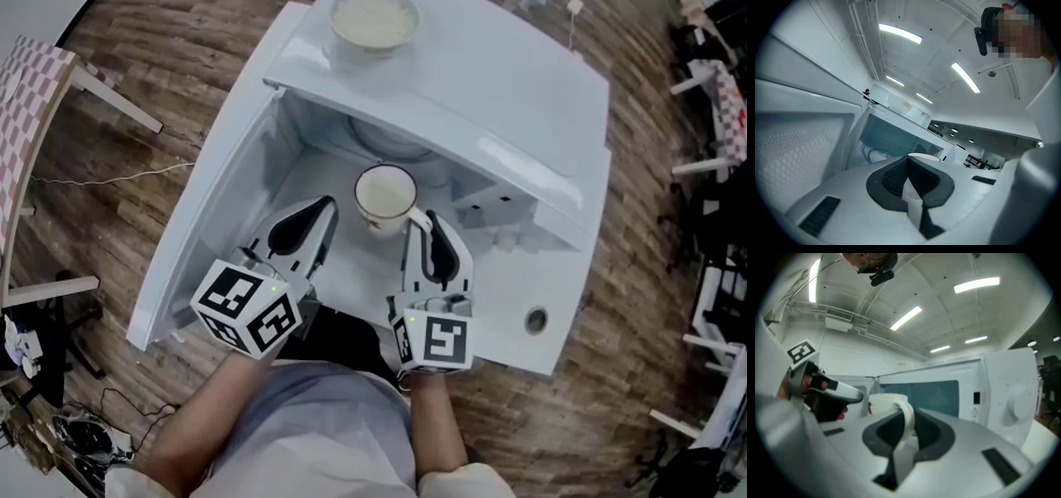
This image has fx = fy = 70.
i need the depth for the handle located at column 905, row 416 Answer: 0.09 m
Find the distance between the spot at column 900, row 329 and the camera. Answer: 3.55 m
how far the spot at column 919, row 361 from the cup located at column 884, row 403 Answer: 5.38 m
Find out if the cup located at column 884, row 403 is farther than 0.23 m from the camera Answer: No
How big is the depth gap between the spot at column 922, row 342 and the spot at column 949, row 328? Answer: 1.67 m
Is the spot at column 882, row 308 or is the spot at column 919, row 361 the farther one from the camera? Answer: The spot at column 919, row 361
